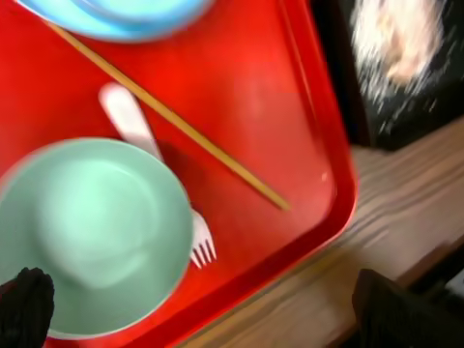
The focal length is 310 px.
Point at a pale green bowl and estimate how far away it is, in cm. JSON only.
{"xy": [82, 232], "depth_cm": 22.3}
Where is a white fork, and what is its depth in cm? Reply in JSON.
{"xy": [130, 106], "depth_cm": 22.5}
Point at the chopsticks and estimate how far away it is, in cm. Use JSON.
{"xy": [174, 122], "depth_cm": 24.2}
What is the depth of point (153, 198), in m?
0.226
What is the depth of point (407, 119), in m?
0.347
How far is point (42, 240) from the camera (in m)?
0.206
